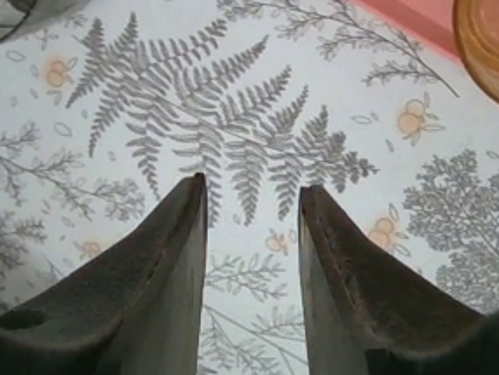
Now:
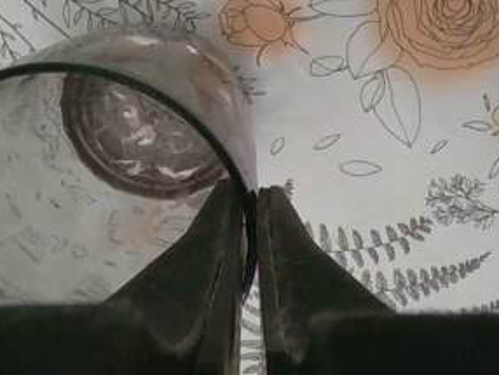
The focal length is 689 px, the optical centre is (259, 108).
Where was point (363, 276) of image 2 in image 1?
[194, 72]
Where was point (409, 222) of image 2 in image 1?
[211, 25]
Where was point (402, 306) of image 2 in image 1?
[225, 89]
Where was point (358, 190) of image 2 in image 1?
[175, 10]
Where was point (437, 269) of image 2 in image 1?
[238, 55]
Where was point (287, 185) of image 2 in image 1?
[131, 17]
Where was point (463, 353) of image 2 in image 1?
on the gripper
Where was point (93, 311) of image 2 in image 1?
on the gripper
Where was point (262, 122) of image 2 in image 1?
out of view
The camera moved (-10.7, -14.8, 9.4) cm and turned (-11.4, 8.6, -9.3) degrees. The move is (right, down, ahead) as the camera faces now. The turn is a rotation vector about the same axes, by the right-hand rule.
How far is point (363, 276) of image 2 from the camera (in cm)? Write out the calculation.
In image 1: (194, 72)
Lens distortion: small
With the camera's turn undone = (194, 72) rotated by (11.4, -8.6, 9.3) degrees = (102, -91)
Disparity in y = -91 - 276 = -367 px
Pixels from centre = -91 - 108 = -199 px
Depth = (focal length × move down - pixels from centre × move ahead) / disparity = (689 × (-14.8) - (-199) × 9.4) / (-367) = (-10197.2 - (-1870.6)) / (-367) = -8326.6 / (-367) = 22.7 cm
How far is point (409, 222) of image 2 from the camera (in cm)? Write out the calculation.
In image 1: (211, 25)
Lens distortion: small
With the camera's turn undone = (211, 25) rotated by (11.4, -8.6, 9.3) degrees = (127, -139)
Disparity in y = -139 - 222 = -361 px
Pixels from centre = -139 - 108 = -247 px
Depth = (focal length × move down - pixels from centre × move ahead) / disparity = (689 × (-14.8) - (-247) × 9.4) / (-361) = (-10197.2 - (-2321.8)) / (-361) = -7875.4 / (-361) = 21.8 cm
